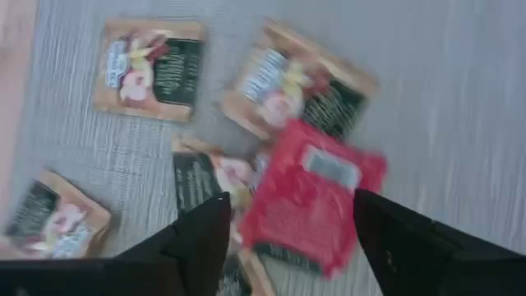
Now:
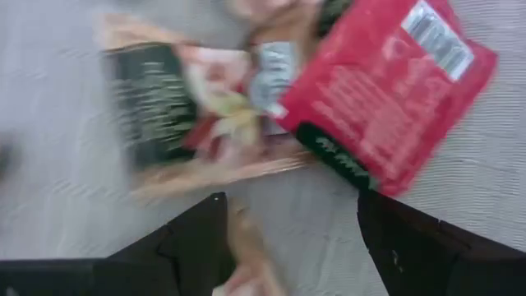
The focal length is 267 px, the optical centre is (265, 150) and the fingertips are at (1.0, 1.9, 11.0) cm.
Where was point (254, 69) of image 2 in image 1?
[253, 172]
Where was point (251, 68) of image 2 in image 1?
[251, 172]
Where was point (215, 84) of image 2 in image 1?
[230, 177]
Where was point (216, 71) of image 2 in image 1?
[231, 171]
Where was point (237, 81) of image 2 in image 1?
[242, 178]
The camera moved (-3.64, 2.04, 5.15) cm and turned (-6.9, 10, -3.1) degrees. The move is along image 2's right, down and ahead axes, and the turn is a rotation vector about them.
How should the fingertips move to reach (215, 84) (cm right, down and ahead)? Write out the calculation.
In image 1: (230, 177)
Lens distortion: small
Without the rotation = (230, 177) rotated by (6.9, -10, 3.1) degrees = (181, 142)
Parallax in y = 142 - 84 = 58 px
Pixels from centre = 142 - 150 = -8 px
Depth = (focal length · move down - pixels from centre · move ahead) / parallax = (267 · 2.04 - (-8) · 5.15) / 58 = (544.68 - (-41.2)) / 58 = 585.88 / 58 = 10.1 cm
Right of the camera = (x - centre x) · depth / focal length = (215 - 265) · 10.1 / 267 = -1.9 cm
Down from the camera = (y - centre y) · depth / focal length = (84 - 150) · 10.1 / 267 = -2.5 cm
Offset = (right, down, depth) - fingertips = (-1.9, -2.5, 10.1) - (1.0, 1.9, 11.0) = (-2.9, -4.4, -0.9) cm
Would the fingertips close on that exact spot? no
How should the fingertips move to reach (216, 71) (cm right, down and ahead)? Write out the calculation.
In image 1: (231, 171)
Lens distortion: small
Without the rotation = (231, 171) rotated by (6.9, -10, 3.1) degrees = (182, 136)
Parallax in y = 136 - 71 = 65 px
Pixels from centre = 136 - 150 = -14 px
Depth = (focal length · move down - pixels from centre · move ahead) / parallax = (267 · 2.04 - (-14) · 5.15) / 65 = (544.68 - (-72.1)) / 65 = 616.78 / 65 = 9.5 cm
Right of the camera = (x - centre x) · depth / focal length = (216 - 265) · 9.5 / 267 = -1.7 cm
Down from the camera = (y - centre y) · depth / focal length = (71 - 150) · 9.5 / 267 = -2.8 cm
Offset = (right, down, depth) - fingertips = (-1.7, -2.8, 9.5) - (1.0, 1.9, 11.0) = (-2.7, -4.7, -1.5) cm
Would the fingertips close on that exact spot? no
